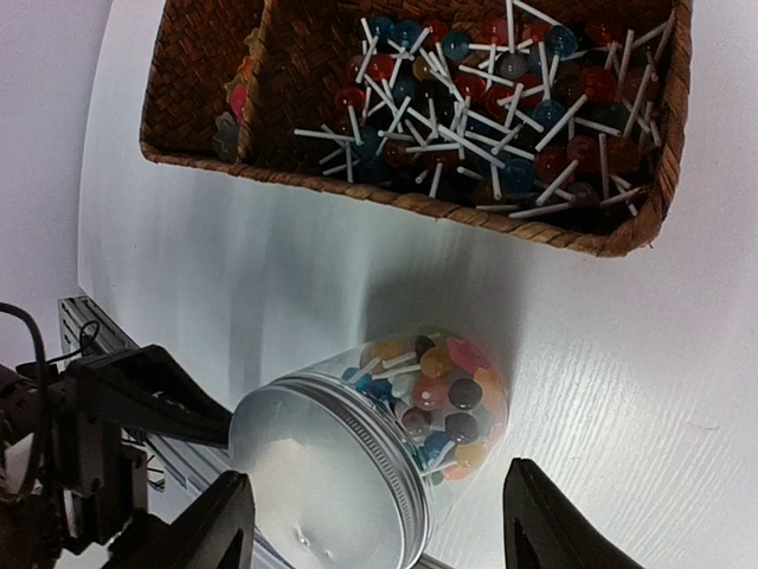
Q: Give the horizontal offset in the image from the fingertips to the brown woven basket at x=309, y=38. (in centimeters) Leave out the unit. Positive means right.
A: -2.6
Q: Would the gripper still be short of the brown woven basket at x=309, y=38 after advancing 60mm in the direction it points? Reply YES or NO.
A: YES
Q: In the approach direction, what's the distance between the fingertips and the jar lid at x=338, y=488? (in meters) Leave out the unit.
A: 0.015
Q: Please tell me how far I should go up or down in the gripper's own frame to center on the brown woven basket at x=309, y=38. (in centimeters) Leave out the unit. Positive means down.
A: -11.8
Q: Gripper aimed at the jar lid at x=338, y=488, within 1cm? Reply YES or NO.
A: NO
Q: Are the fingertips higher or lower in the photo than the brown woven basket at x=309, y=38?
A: lower
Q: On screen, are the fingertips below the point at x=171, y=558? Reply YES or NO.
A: NO
